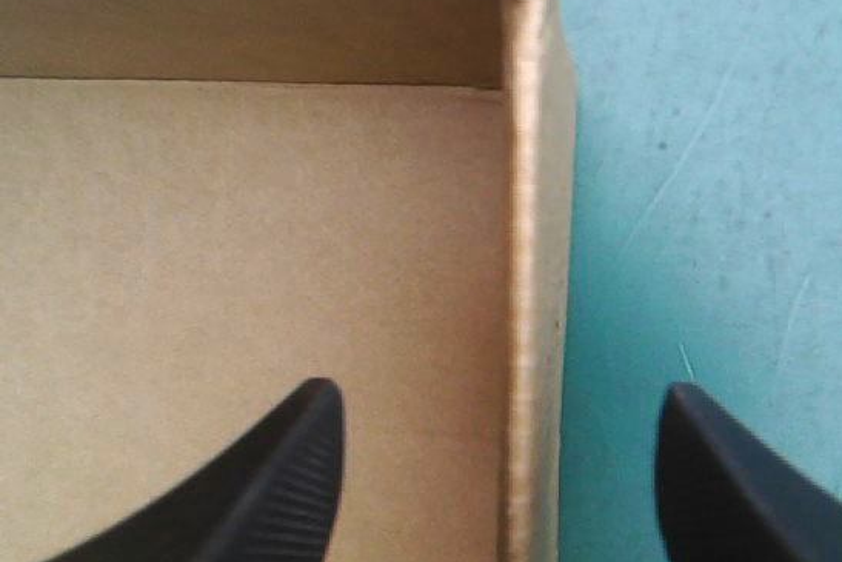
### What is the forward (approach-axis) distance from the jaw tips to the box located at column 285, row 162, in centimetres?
I'd say 9.8 centimetres.

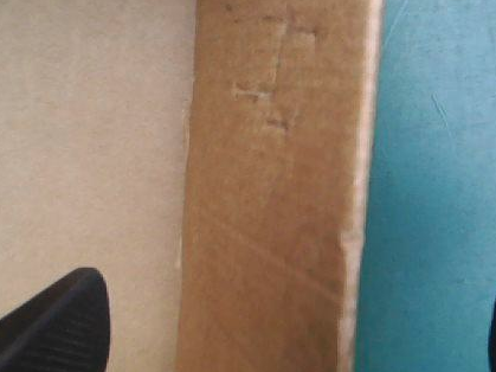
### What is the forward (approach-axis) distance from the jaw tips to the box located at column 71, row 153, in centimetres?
I'd say 11.5 centimetres.

